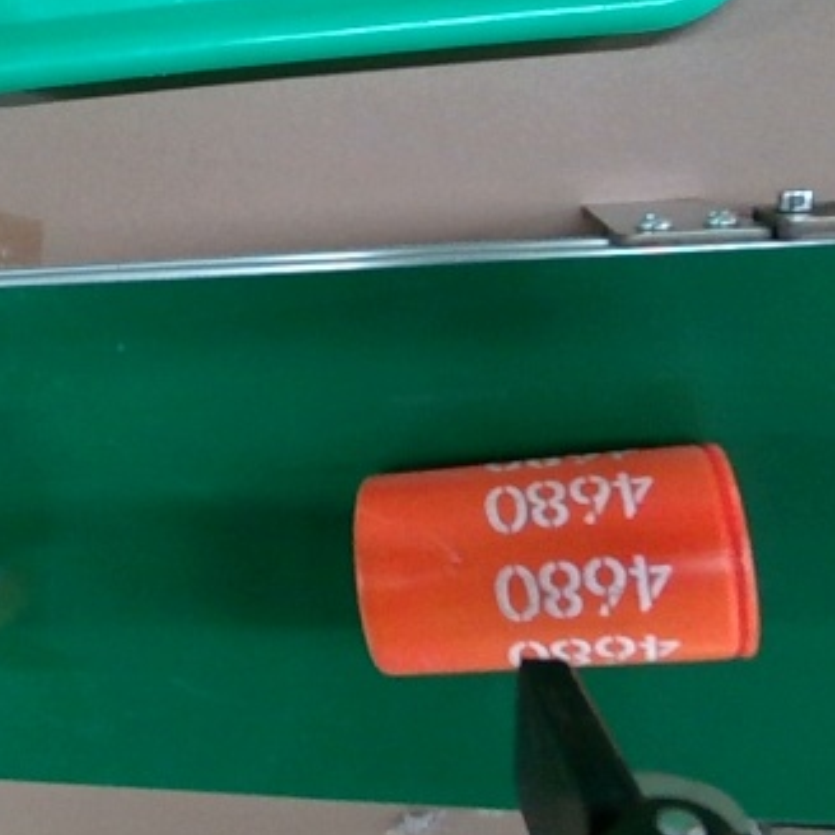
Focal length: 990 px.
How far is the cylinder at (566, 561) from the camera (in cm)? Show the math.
True span ≈ 8.1 cm
Opposite edges: (358, 575), (749, 549)
Span in pixels = √((749 - 358)² + (575 - 549)²) = 392 px
Depth = focal length × true span / span in pixels = 990 × 8.1 / 392 = 20.5 cm
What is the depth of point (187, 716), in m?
0.273
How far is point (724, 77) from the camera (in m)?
0.273
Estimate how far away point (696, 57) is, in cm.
27.3
